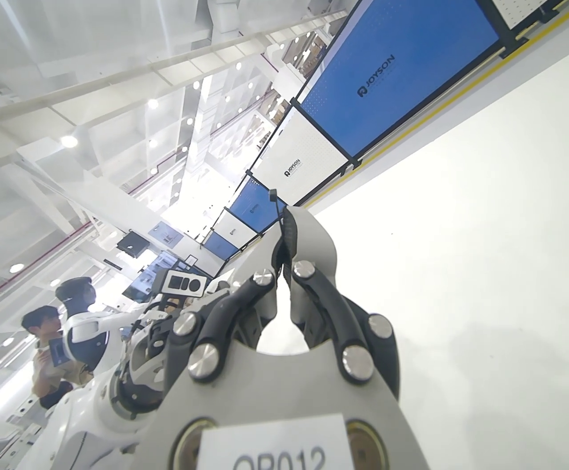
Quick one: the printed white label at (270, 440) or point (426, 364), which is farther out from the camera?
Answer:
point (426, 364)
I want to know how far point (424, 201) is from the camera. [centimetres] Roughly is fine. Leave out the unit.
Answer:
31
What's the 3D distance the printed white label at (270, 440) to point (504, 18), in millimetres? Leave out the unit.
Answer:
2200
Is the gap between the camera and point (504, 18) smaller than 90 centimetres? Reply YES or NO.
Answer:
NO
